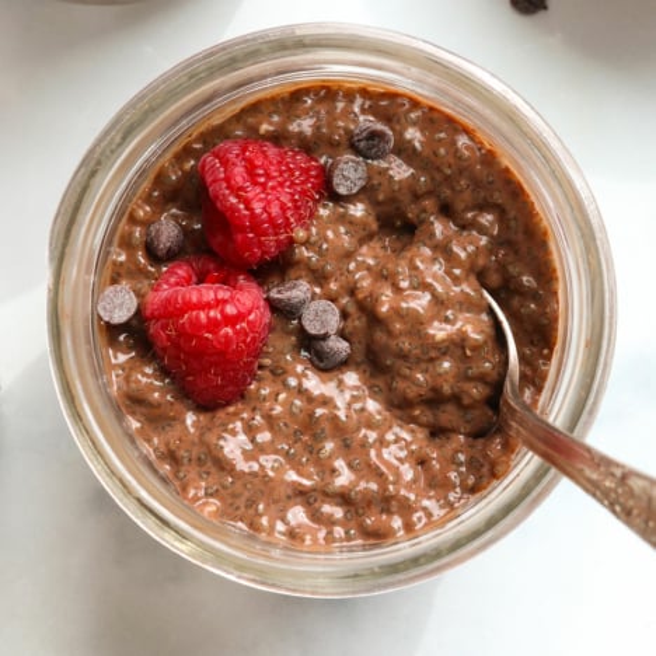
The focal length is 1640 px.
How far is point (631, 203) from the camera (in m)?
0.290
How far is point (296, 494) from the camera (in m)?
0.257
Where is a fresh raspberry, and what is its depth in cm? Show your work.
Pixel: (208, 327)
Edges: (191, 257), (226, 402)
Size in pixels = √((226 − 191)² + (402 − 257)²) = 149 px
Real size ≈ 2.3 cm
Distance = focal length × real size ÷ size in pixels = 1640 × 2.3 ÷ 149 = 25.3 cm
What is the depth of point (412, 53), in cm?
25.7
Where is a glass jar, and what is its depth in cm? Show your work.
Pixel: (220, 96)
Edges: (107, 487), (523, 104)
Size in pixels = √((523 − 107)² + (487 − 104)²) = 565 px
Real size ≈ 8.8 cm
Distance = focal length × real size ÷ size in pixels = 1640 × 8.8 ÷ 565 = 25.5 cm
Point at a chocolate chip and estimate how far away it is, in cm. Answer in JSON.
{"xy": [290, 297], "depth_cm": 25.7}
